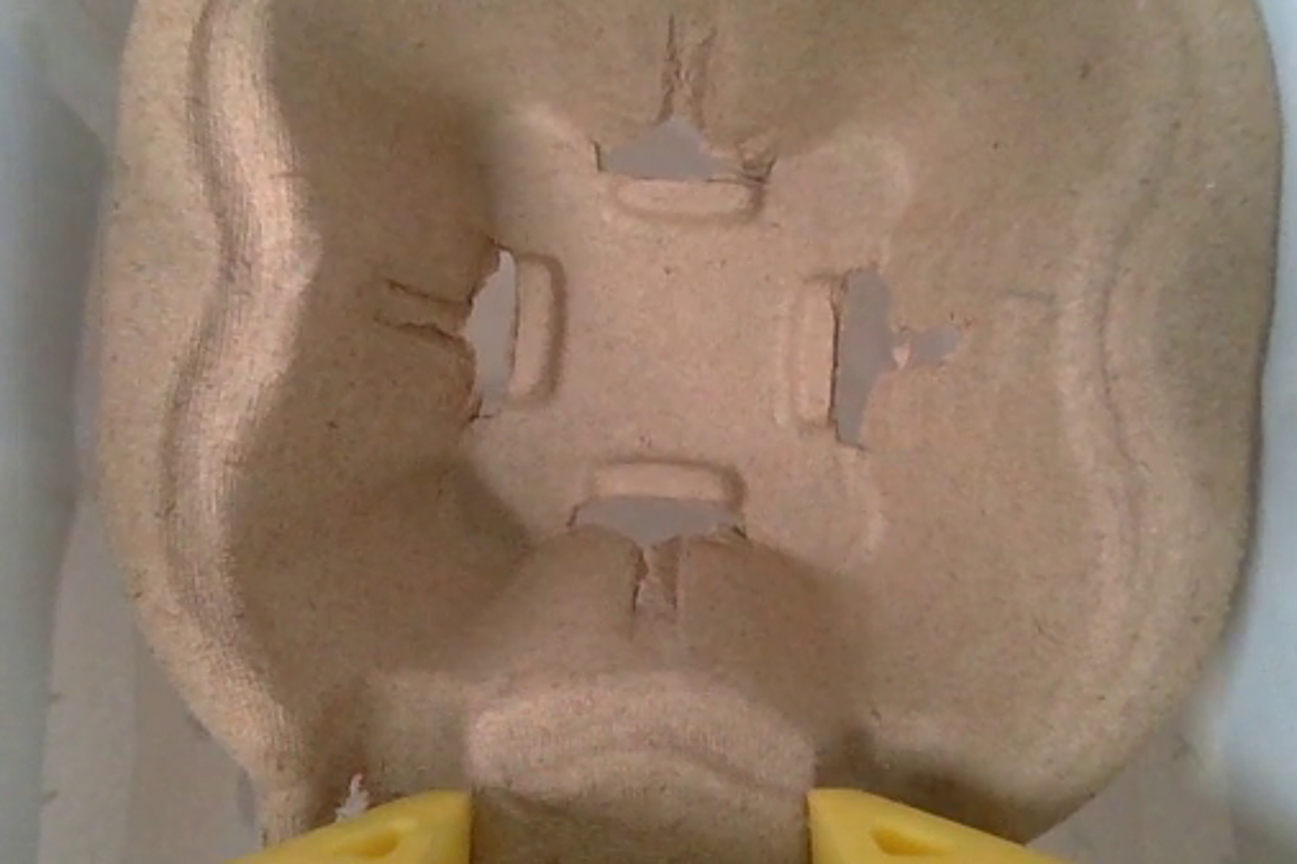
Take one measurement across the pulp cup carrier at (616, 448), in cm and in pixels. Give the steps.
Real span: about 9.9 cm
Opposite edges: (101, 448), (1257, 448)
Span in pixels = 1257 - 101 = 1156 px
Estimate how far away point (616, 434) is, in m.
0.127
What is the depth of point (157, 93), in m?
0.086
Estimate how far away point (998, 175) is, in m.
0.105
